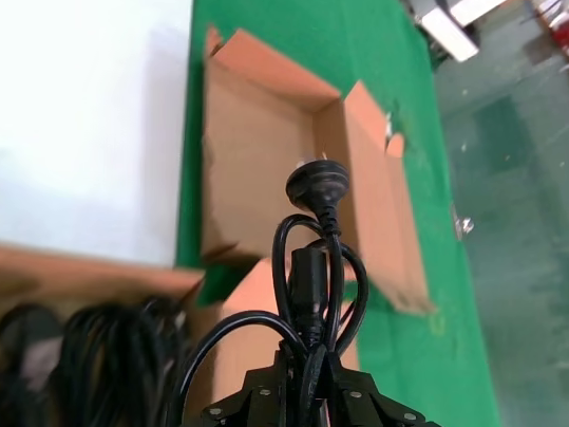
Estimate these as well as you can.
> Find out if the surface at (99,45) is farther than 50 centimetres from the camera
no
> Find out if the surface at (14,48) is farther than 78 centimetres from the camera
no
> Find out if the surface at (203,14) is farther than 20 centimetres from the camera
yes
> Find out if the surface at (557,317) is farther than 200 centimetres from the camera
yes
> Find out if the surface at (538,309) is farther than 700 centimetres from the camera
no
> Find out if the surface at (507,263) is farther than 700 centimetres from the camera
no
